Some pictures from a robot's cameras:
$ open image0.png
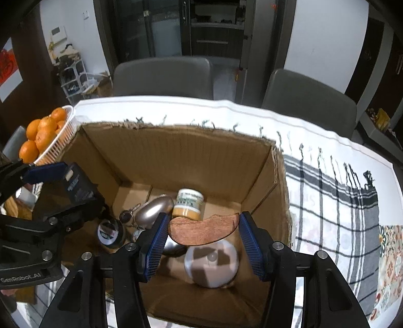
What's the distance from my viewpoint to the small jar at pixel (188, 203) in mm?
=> approx. 210 mm
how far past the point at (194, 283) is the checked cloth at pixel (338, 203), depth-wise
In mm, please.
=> approx. 66 mm
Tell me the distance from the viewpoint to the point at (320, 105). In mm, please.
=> approx. 378 mm
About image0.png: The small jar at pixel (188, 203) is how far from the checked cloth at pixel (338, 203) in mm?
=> approx. 313 mm
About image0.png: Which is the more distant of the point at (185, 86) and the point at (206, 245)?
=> the point at (185, 86)
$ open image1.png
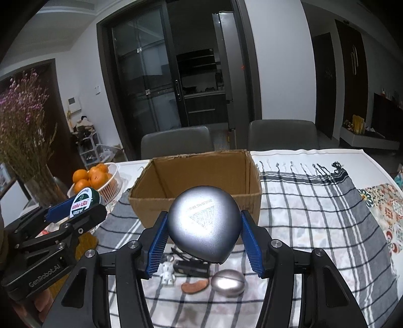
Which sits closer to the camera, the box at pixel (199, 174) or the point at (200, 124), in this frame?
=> the box at pixel (199, 174)
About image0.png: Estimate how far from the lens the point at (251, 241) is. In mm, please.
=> approx. 85 mm
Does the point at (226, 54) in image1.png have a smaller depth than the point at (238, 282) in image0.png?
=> no
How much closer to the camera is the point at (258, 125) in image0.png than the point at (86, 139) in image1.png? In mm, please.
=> 1015 mm
